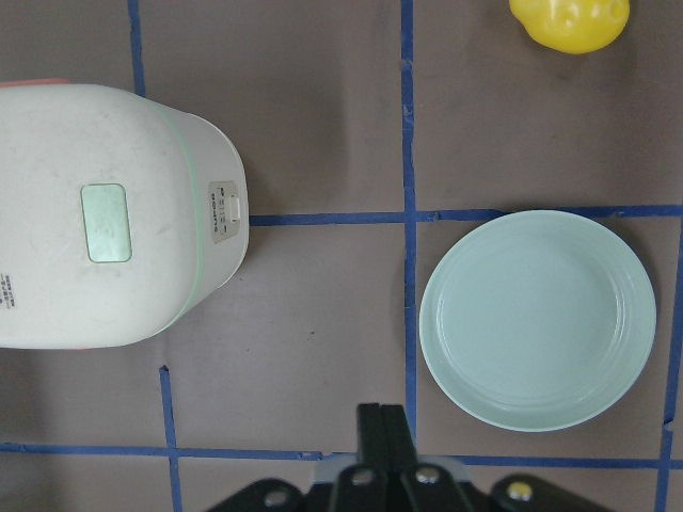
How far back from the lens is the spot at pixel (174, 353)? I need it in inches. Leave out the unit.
19.5
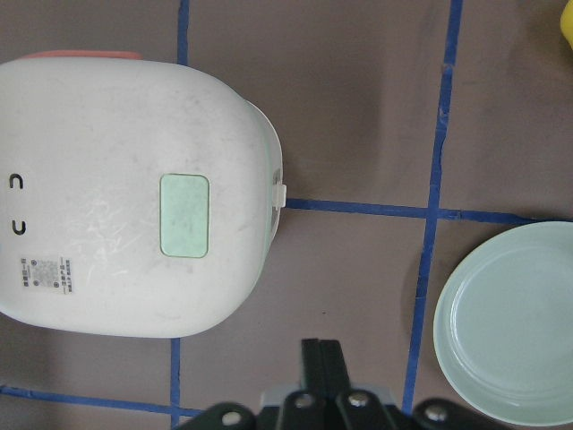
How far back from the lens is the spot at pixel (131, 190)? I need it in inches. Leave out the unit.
8.6
